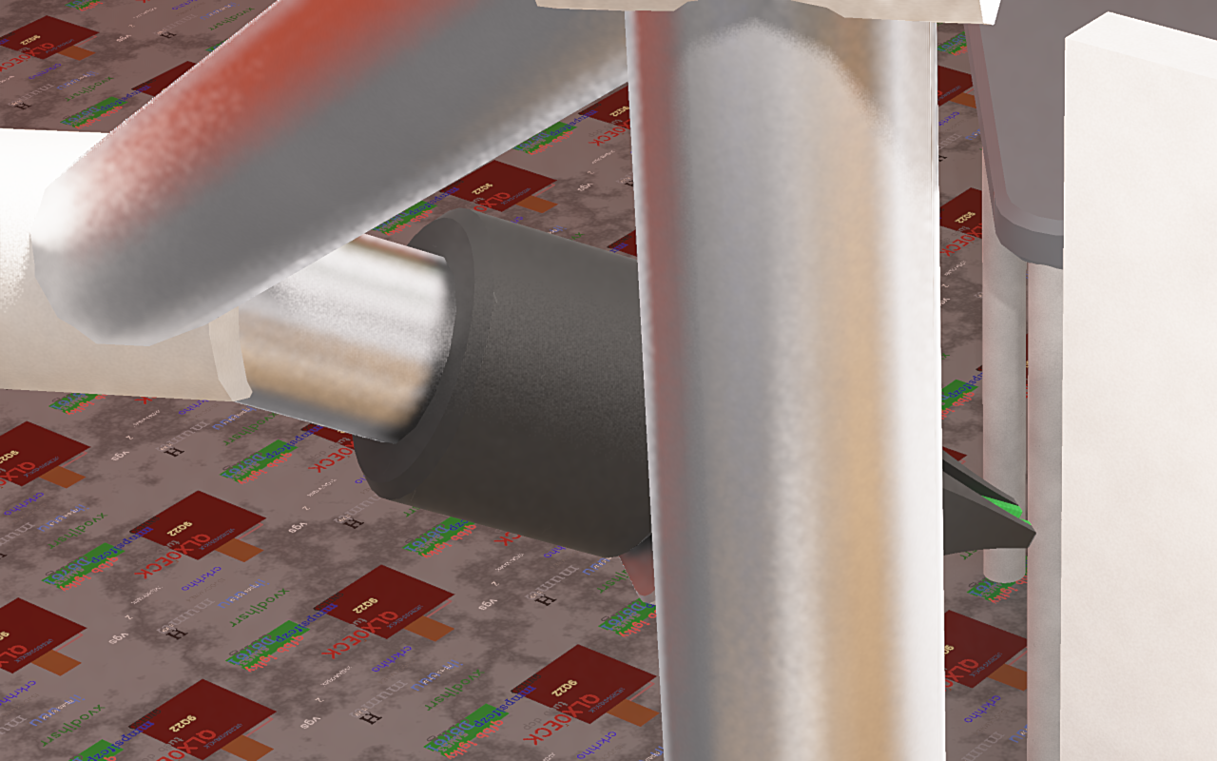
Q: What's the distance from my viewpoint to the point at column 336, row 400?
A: About 34.1 inches
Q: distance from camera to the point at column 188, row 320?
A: About 31.7 inches
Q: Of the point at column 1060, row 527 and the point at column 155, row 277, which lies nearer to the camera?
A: The point at column 155, row 277
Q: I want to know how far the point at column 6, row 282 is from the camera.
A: About 32.9 inches
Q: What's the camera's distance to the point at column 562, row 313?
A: About 34.3 inches
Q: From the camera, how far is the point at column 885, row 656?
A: About 23.3 inches
